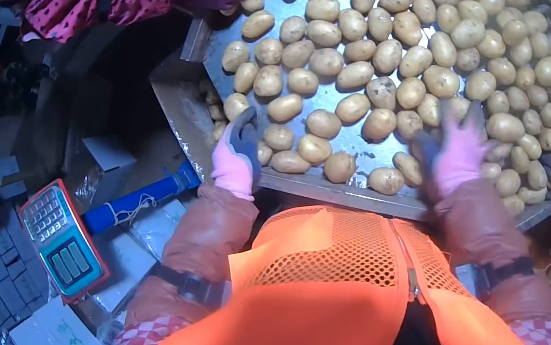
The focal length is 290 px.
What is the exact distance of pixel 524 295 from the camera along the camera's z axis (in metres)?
0.23

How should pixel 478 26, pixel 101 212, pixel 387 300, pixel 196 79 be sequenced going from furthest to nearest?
pixel 196 79
pixel 101 212
pixel 478 26
pixel 387 300

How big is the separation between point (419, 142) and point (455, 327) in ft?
1.19

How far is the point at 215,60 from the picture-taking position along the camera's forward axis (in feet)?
1.81

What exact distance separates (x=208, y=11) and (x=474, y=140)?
0.54m

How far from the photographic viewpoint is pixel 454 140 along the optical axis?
383 millimetres

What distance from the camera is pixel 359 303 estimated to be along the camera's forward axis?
0.20m

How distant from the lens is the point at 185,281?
36.0 centimetres

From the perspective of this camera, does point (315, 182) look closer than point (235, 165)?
No

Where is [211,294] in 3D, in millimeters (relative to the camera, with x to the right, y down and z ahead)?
(-94, 169, 372)

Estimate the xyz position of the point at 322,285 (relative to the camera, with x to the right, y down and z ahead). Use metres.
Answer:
(0.038, 0.097, 0.231)

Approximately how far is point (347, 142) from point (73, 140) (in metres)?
1.44

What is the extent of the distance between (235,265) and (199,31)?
0.43 metres

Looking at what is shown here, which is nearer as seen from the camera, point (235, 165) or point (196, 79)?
point (235, 165)

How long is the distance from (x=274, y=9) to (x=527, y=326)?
64.9 centimetres

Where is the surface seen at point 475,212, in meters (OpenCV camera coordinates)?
(0.267, 0.058, 0.318)

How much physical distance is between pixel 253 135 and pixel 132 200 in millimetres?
511

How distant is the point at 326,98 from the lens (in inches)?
20.25

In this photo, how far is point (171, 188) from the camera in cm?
100.6

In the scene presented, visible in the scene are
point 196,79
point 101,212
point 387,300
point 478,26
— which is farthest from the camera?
point 196,79

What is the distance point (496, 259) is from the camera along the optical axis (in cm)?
27.7

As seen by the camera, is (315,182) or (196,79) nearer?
(315,182)

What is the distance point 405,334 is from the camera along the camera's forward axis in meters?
0.16
